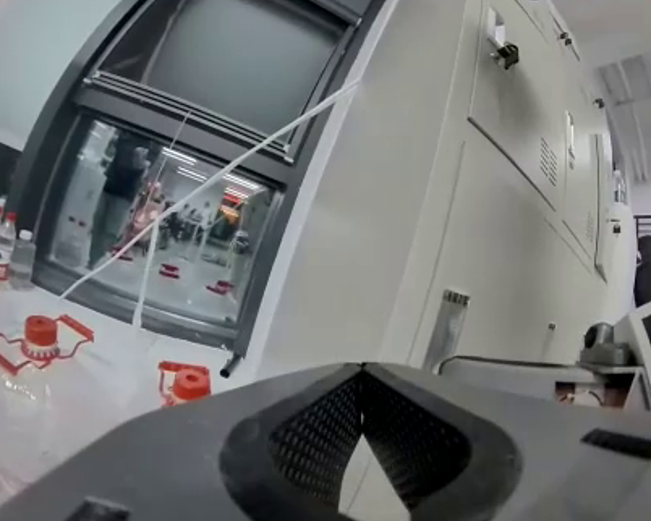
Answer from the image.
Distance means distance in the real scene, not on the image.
range the spot at (284,450) to the spot at (483,329)	0.252 metres
nearest to cam (the spot at (467,222)|the spot at (217,117))	the spot at (467,222)
estimated depth of the spot at (232,141)	0.778 metres
estimated depth of the spot at (467,308)	0.219 metres
depth at the spot at (284,450)	0.063 metres
the spot at (483,329) depth (from camera)	0.233 metres
sensor-to-spot at (355,39) distance	0.854 metres
